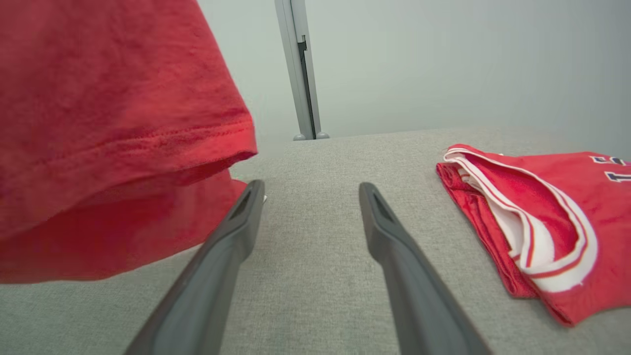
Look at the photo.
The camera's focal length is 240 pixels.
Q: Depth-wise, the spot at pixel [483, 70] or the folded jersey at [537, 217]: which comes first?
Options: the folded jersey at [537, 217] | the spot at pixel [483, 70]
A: the folded jersey at [537, 217]
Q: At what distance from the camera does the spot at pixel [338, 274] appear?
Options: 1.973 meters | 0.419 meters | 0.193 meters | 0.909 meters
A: 0.193 meters
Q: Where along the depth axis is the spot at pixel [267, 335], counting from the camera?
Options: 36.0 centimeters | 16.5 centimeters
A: 16.5 centimeters
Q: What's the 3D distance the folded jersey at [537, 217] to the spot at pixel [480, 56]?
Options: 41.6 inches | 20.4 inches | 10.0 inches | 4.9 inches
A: 20.4 inches
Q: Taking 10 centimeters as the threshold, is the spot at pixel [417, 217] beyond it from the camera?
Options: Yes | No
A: Yes
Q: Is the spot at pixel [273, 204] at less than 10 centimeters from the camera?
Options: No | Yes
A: No
